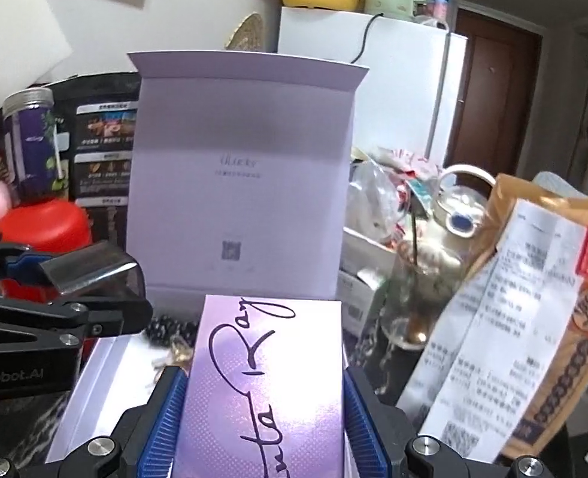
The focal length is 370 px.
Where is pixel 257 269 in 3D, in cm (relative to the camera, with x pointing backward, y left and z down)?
(-37.4, 3.7, 3.1)

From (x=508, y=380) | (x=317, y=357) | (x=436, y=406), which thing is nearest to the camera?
(x=317, y=357)

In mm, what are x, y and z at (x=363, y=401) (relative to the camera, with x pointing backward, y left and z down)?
(-93, -20, 44)

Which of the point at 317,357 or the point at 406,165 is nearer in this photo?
the point at 317,357

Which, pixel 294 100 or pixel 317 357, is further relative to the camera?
pixel 294 100

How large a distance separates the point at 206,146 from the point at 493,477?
35.6 centimetres

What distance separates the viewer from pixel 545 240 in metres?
0.241

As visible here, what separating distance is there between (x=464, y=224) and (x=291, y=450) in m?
0.414

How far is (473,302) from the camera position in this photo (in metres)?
0.276

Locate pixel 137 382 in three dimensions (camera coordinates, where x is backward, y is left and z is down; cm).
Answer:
(-31.5, 15.1, 13.8)

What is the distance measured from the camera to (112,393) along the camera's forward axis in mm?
297

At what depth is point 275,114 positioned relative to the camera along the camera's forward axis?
361 mm

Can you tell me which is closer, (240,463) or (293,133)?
(240,463)

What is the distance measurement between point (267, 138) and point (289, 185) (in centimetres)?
5.2

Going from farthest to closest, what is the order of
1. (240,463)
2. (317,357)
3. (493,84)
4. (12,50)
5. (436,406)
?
1. (493,84)
2. (12,50)
3. (436,406)
4. (317,357)
5. (240,463)

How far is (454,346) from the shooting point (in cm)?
27.8

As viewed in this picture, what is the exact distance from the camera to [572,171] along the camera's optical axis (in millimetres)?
2289

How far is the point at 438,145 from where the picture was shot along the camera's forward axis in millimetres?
938

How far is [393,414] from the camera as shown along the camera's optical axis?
8.7 centimetres

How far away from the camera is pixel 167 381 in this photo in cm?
9.9

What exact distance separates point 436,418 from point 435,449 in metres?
0.238

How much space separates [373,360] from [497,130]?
12.152ft

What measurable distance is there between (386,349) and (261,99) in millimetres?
313
